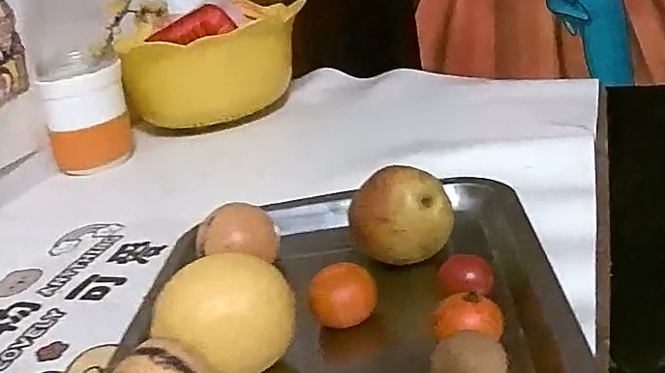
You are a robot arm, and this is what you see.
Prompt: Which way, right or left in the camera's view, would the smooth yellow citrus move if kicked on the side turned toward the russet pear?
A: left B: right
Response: A: left

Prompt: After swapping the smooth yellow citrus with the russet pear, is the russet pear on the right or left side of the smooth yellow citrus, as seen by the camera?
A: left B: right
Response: A: left

